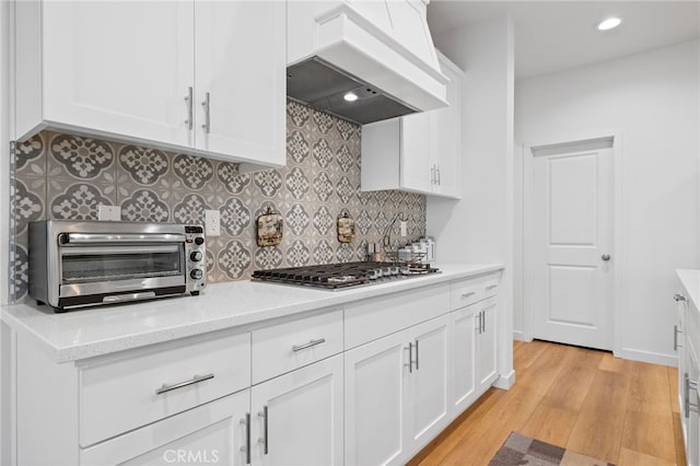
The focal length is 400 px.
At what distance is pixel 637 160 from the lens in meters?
3.55

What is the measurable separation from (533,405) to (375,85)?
7.36 feet

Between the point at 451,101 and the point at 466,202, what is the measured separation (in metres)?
0.78

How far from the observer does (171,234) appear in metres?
1.35

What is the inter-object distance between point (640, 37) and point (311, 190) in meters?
3.13

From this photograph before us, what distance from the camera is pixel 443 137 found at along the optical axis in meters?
2.92

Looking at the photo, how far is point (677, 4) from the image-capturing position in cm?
282

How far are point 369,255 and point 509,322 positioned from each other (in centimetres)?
122

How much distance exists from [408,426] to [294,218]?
1.15 metres

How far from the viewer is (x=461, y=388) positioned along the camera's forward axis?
227cm

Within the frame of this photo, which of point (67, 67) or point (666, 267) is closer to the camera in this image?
point (67, 67)

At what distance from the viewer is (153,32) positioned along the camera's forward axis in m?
1.23

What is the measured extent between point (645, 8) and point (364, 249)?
2.67 metres

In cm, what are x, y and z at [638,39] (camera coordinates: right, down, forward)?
(240, -161, 332)

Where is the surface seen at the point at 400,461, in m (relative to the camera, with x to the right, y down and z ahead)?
(0.22, 1.00, 1.74)

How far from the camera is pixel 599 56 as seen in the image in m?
3.62

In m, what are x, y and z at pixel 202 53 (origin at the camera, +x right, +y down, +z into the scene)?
(-0.50, -0.61, 1.35)

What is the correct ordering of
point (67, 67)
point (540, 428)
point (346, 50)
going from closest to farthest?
point (67, 67) < point (346, 50) < point (540, 428)

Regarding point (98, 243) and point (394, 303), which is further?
point (394, 303)

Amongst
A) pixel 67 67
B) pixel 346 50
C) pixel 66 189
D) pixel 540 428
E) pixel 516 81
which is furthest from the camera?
pixel 516 81

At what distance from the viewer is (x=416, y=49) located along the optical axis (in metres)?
2.08

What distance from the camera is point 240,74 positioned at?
1.46 metres
